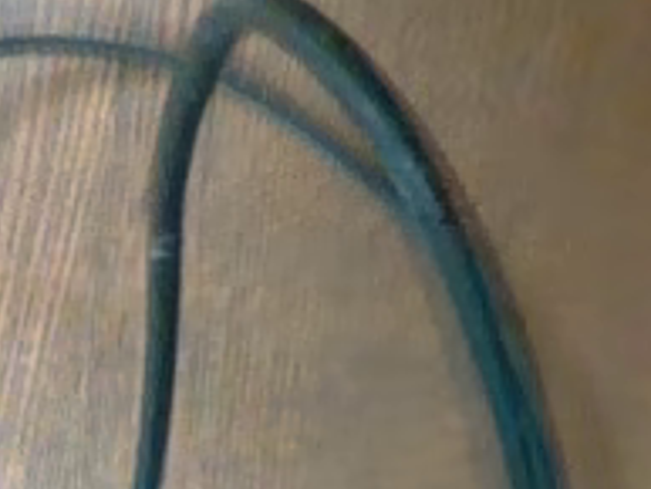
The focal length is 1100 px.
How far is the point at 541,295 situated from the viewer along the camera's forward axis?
0.222 m

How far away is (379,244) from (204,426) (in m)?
0.053

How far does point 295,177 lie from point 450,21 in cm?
4.5

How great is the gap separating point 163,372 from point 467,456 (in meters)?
0.066

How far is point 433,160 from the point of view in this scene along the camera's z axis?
0.227 metres

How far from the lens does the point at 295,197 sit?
9.22 inches

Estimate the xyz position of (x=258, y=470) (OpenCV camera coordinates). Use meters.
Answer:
(-0.013, 0.048, 0.238)

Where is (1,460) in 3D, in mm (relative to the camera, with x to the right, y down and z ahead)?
(-66, 46, 251)

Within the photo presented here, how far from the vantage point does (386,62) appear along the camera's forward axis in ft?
0.750

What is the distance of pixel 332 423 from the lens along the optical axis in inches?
9.20

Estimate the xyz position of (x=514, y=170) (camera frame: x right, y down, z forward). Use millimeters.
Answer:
(39, -15, 223)

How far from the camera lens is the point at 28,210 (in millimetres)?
248

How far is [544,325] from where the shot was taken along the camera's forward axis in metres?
0.222

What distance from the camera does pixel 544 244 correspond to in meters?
0.222

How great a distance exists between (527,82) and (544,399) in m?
0.065

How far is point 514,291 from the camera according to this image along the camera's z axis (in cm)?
22.3
